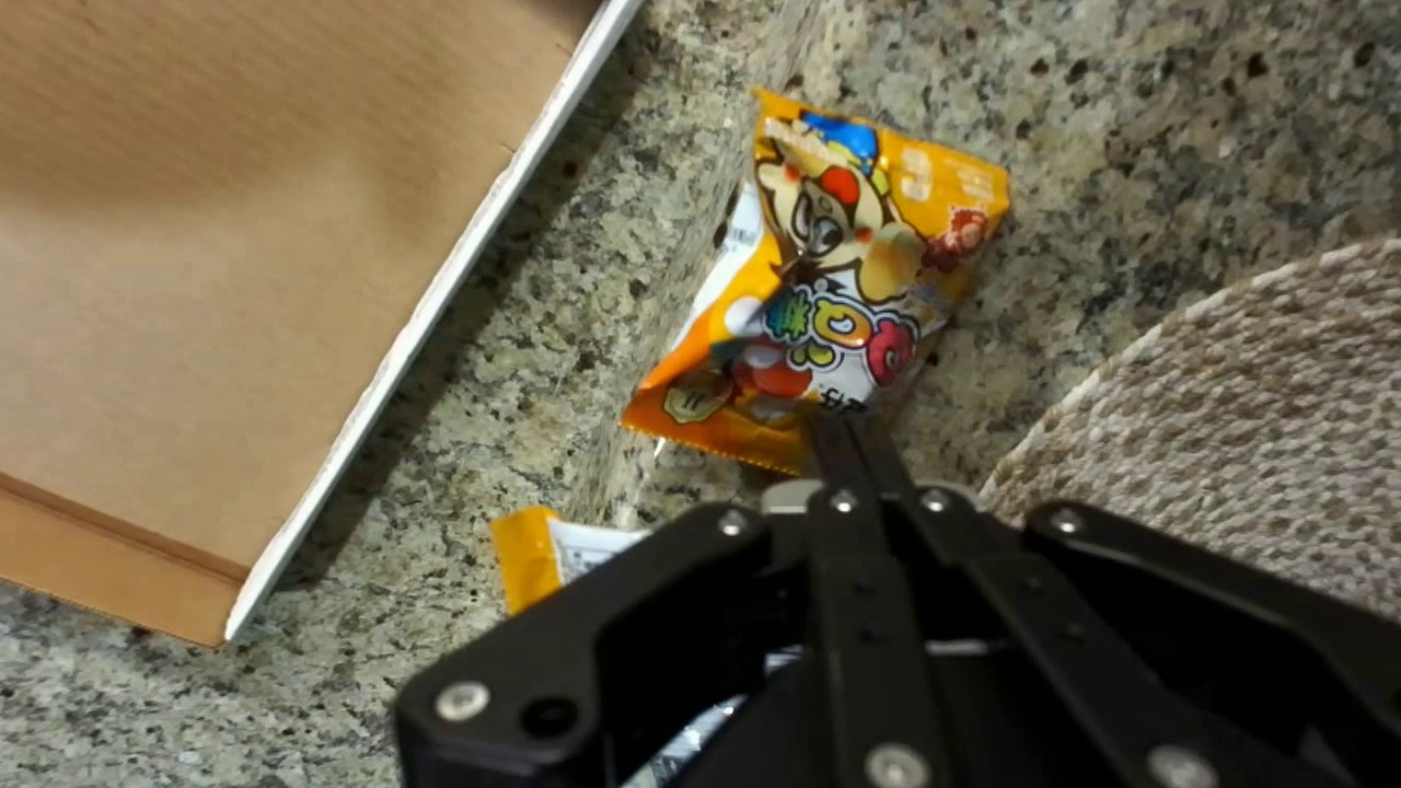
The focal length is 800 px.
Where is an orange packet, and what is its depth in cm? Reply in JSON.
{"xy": [838, 275], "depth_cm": 22.9}
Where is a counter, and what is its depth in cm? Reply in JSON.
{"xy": [1204, 119], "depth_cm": 26.0}
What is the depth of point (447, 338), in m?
0.350
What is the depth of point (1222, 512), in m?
0.313
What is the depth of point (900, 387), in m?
0.256
